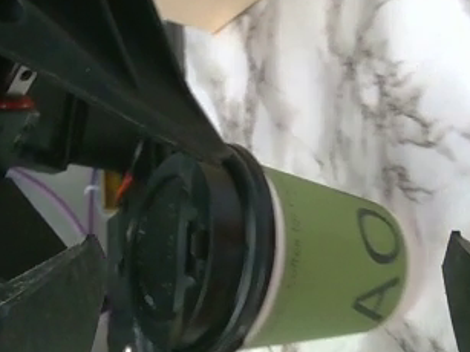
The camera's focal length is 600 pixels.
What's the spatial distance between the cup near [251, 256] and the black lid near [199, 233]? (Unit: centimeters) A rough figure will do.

approx. 2 cm

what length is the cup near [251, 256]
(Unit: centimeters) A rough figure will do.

approx. 12 cm

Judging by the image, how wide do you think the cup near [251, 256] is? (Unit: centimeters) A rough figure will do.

approx. 8 cm

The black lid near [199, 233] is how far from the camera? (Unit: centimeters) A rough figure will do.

approx. 22 cm

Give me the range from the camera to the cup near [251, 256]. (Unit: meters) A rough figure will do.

approx. 0.21 m

